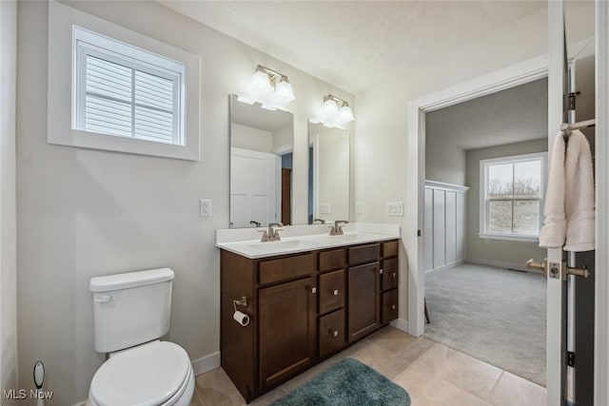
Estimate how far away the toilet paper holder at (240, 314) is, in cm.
148.6
